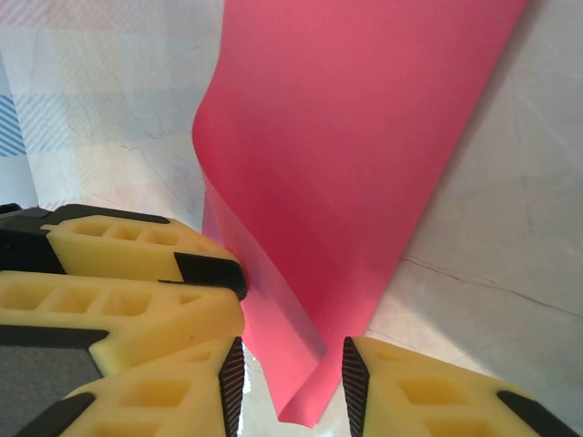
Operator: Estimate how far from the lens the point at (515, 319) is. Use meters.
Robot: Around 0.082 meters.
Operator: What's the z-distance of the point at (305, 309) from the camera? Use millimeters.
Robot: Around 131 millimeters.
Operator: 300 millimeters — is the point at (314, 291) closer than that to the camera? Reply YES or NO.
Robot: YES.
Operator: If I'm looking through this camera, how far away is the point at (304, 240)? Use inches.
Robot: Around 4.8 inches.
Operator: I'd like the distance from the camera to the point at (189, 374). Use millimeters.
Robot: Around 69 millimeters.
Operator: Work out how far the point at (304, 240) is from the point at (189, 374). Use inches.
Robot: Around 2.5 inches.
